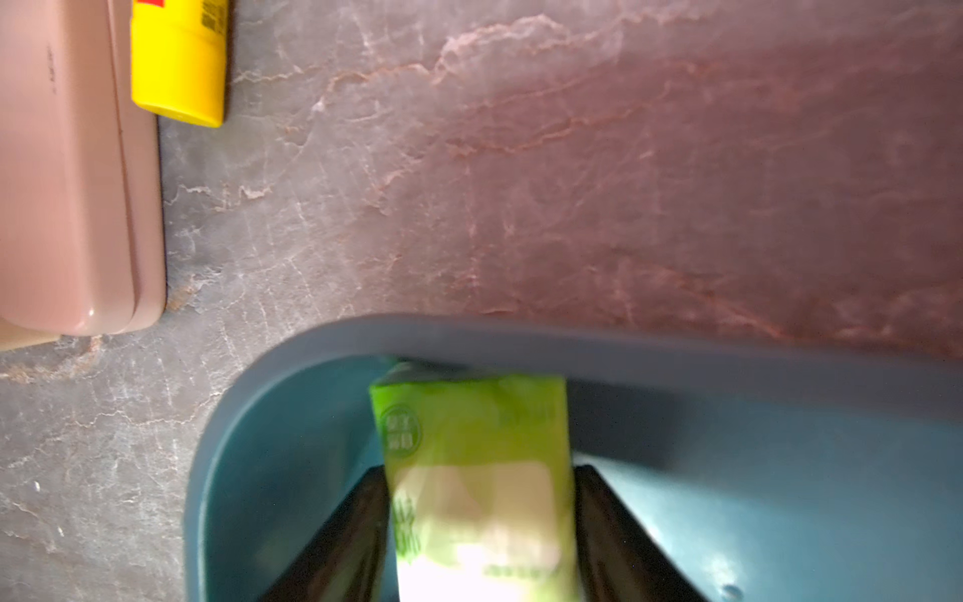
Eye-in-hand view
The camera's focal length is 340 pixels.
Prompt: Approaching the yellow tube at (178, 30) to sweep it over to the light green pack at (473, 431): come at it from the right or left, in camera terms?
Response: Left.

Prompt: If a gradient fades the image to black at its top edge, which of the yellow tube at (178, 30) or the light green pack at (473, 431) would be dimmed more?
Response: The yellow tube.

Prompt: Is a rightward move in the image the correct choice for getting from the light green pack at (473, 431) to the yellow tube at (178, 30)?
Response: No.

